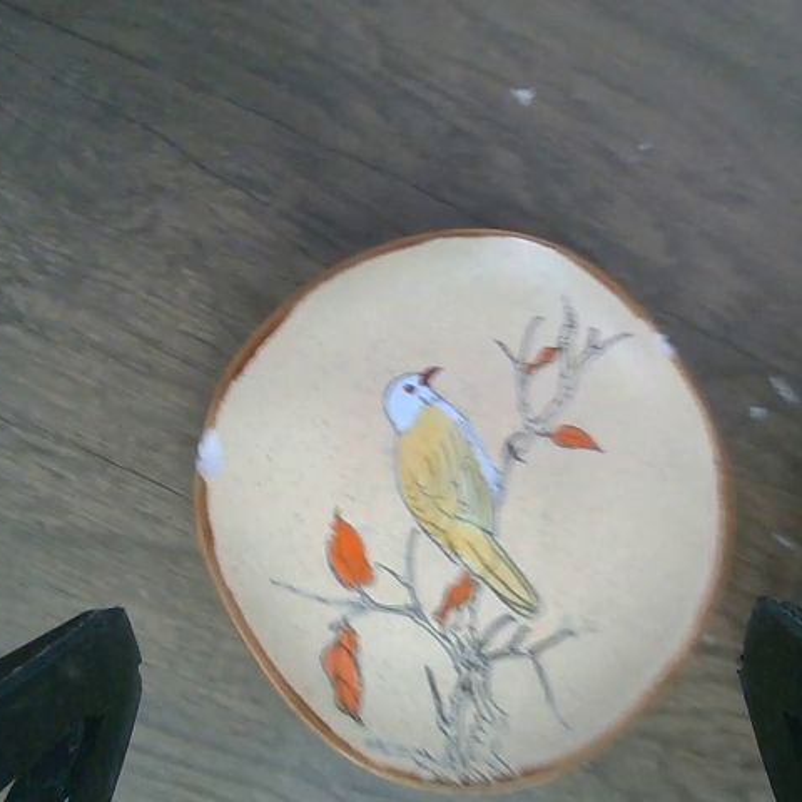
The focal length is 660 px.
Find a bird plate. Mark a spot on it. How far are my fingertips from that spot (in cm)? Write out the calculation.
Where the fingertips would meet: at (440, 645), depth ~ 9.5 cm
Bird plate: at (465, 522), depth ~ 25.1 cm
Ahead = object depth - fingertip depth = 25.1 - 9.5 = 15.6 cm
Right of the fingertips ~ 1.1 cm
Down from the fingertips ~ 0.9 cm
Straight-line distance = sqrt(ahead**2 + right**2 + down**2) = sqrt(15.6**2 + 1.1**2 + 0.9**2) = 15.7 cm
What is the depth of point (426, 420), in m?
0.252
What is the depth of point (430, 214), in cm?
27.8
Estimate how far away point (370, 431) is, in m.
0.246
